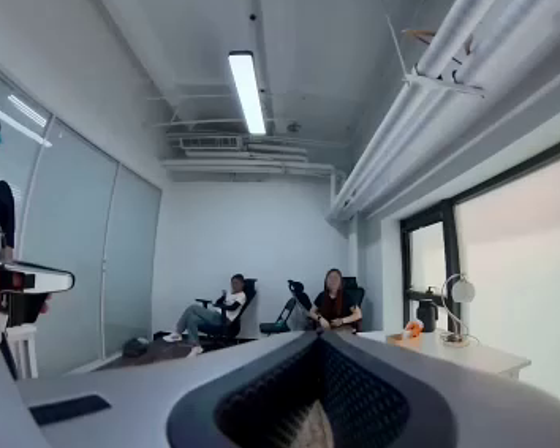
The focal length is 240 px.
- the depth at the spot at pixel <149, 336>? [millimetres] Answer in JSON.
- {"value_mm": 3457}
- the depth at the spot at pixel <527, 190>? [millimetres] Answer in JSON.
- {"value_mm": 960}
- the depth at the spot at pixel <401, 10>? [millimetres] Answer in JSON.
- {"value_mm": 1413}
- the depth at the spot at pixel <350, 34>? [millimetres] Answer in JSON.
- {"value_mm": 1792}
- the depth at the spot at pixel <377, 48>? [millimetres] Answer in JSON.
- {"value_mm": 1870}
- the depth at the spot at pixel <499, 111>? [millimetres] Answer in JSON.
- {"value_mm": 853}
